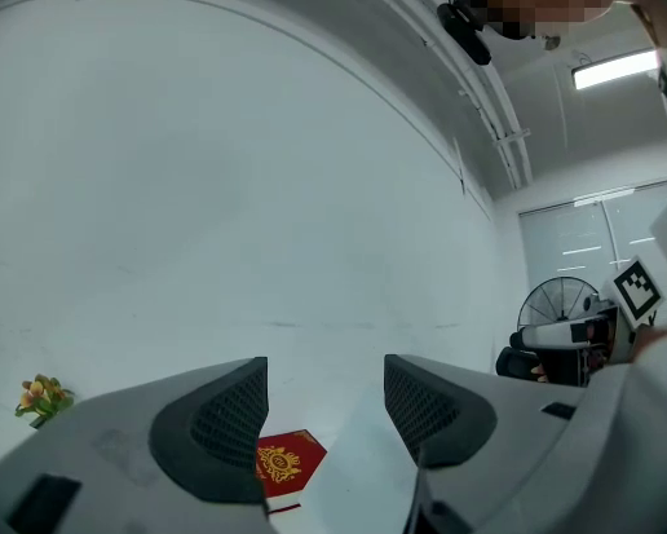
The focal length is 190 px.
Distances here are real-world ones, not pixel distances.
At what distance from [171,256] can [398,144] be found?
966 millimetres

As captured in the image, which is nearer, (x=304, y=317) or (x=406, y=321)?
(x=304, y=317)

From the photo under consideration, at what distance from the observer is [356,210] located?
1.910 ft

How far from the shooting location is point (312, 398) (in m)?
0.431

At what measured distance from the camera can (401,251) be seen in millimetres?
694

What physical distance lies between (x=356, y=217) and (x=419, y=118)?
47.48 inches

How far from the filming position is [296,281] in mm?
446

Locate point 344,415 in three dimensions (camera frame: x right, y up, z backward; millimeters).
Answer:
(34, -423, -478)

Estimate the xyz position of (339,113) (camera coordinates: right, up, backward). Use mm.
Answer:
(25, 557, -594)

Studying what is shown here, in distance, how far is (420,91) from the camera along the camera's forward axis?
126.7 centimetres

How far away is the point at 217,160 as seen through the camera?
0.356 meters

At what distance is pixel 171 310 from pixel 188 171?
282 millimetres

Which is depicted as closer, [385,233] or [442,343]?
[385,233]

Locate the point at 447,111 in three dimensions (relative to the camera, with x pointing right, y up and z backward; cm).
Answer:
(123.5, 164.1, -157.2)

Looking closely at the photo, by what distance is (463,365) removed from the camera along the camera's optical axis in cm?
97.0

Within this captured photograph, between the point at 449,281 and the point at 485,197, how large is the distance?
1635 mm

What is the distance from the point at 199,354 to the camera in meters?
0.308

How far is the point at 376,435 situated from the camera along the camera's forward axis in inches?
21.21

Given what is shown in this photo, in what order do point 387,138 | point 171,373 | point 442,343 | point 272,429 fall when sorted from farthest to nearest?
point 442,343, point 387,138, point 272,429, point 171,373

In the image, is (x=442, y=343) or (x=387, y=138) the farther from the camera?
(x=442, y=343)

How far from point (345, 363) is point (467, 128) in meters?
2.940

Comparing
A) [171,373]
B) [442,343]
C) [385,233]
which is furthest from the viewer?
[442,343]
